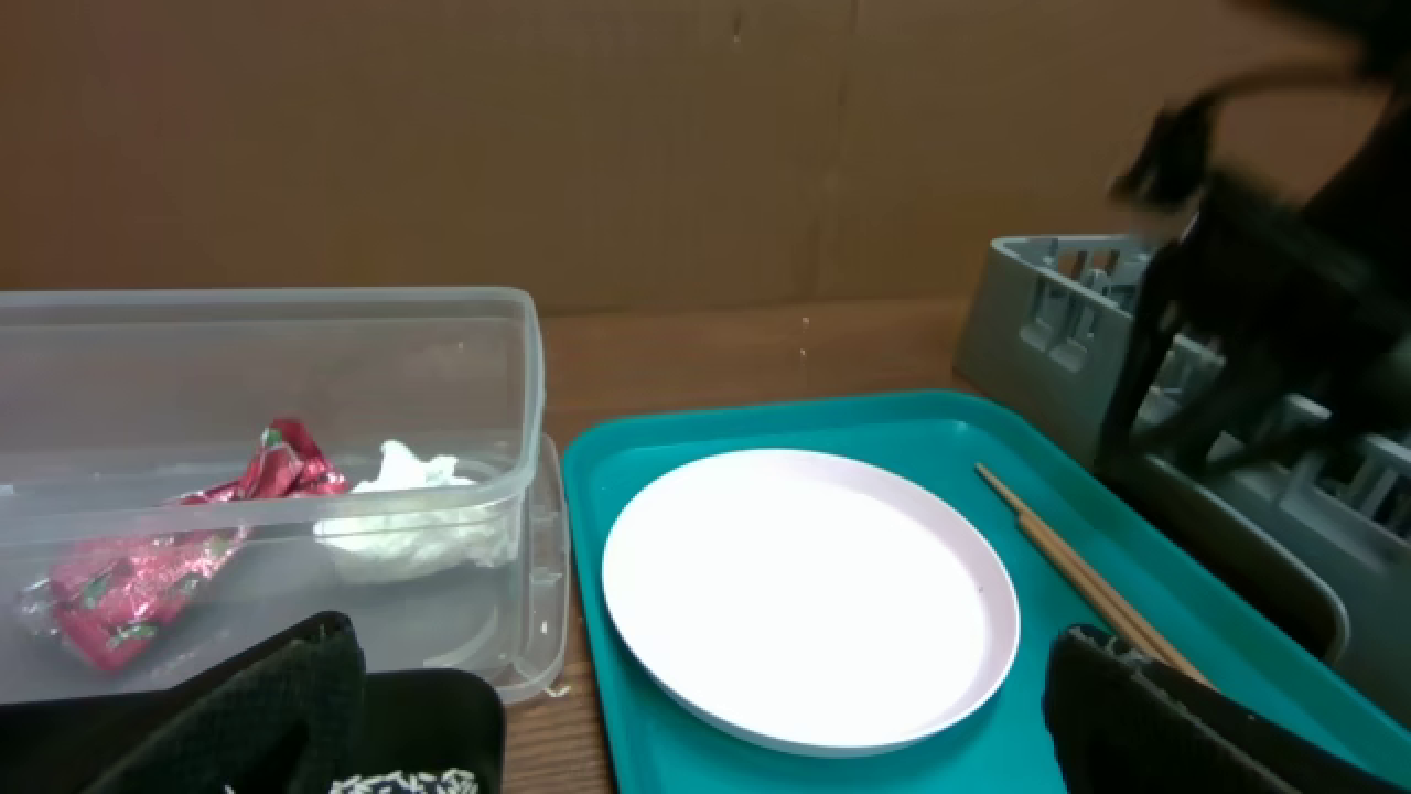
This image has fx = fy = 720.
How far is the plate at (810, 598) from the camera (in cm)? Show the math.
True size ≈ 18.2 cm
Opposite edges: (607, 603), (1017, 603)
Apparent size = 1017 − 607 = 410 px
Distance = focal length × true size ÷ apparent size = 720 × 18.2 ÷ 410 = 32.0 cm
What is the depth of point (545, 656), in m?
0.30
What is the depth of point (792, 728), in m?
0.27
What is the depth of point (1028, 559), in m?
0.38
